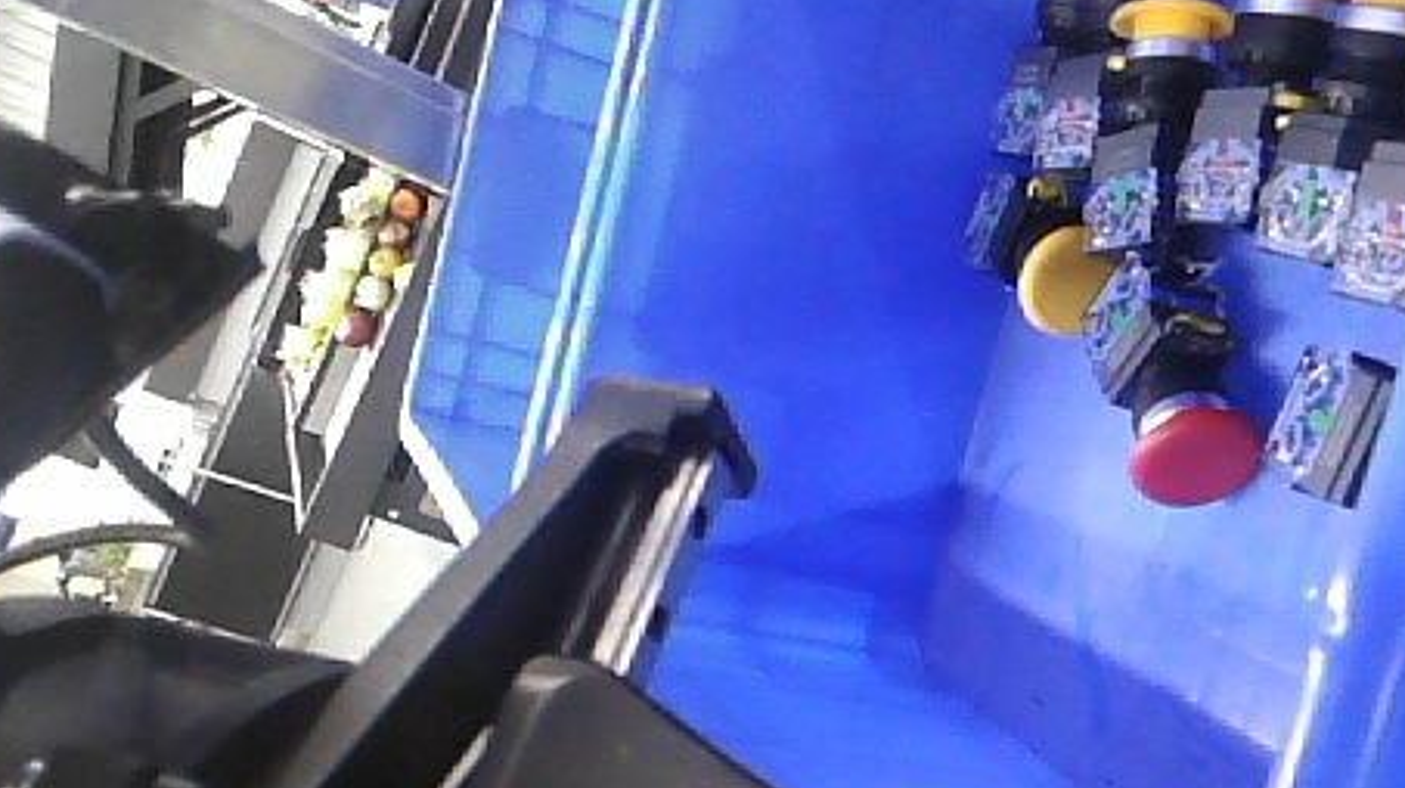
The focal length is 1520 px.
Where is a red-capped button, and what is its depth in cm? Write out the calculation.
Pixel: (1204, 448)
Endpoints: (1195, 407), (1195, 504)
Size in the image = 504 − 407 = 97 px
Actual size ≈ 2.8 cm
Distance = focal length × actual size / size in the image = 1520 × 2.8 / 97 = 43.9 cm
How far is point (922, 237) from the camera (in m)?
0.59
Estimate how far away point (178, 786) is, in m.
0.15
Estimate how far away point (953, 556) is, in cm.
58.9
